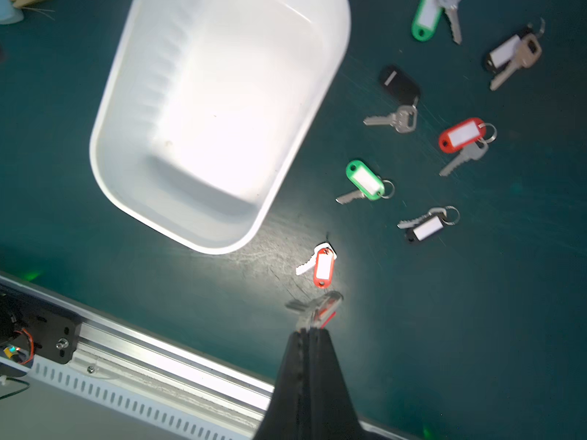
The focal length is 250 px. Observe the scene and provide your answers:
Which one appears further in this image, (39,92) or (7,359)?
(7,359)

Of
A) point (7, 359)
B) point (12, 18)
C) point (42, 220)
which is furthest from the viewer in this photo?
point (7, 359)

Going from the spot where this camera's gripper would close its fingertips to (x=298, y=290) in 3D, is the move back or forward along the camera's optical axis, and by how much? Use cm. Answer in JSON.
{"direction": "forward", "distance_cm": 21.3}

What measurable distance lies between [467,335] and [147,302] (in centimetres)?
40.8

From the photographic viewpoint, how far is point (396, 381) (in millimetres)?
329

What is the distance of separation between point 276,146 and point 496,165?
23.9 cm

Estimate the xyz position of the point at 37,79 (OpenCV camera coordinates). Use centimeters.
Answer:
(-28.1, -14.5, 27.0)

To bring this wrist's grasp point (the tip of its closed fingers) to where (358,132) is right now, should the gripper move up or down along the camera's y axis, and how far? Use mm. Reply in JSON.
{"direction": "up", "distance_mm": 136}

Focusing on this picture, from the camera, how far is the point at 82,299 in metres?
0.332

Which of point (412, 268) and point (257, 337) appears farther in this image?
point (257, 337)

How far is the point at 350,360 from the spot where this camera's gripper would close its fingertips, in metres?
0.270

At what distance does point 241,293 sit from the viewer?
0.315 m

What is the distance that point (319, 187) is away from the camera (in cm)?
27.9

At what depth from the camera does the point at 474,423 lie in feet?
1.101

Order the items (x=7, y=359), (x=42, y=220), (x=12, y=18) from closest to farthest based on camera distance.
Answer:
1. (x=12, y=18)
2. (x=42, y=220)
3. (x=7, y=359)

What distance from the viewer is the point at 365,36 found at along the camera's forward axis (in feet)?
0.791

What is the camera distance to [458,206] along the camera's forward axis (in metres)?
0.274

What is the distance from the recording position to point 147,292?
0.324m

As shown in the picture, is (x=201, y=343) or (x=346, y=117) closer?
(x=346, y=117)

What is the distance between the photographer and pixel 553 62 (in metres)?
0.236

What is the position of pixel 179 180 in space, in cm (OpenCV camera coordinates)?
(-12.8, -4.2, 27.7)

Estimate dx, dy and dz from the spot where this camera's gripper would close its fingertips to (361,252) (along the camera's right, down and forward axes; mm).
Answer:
(75, -12, 197)

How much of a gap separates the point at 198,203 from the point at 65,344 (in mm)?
269

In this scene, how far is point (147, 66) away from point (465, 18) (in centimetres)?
31.0

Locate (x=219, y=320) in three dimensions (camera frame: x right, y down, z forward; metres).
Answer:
(-0.096, 0.121, 0.326)

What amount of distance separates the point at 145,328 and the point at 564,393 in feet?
1.797

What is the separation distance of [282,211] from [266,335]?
0.156m
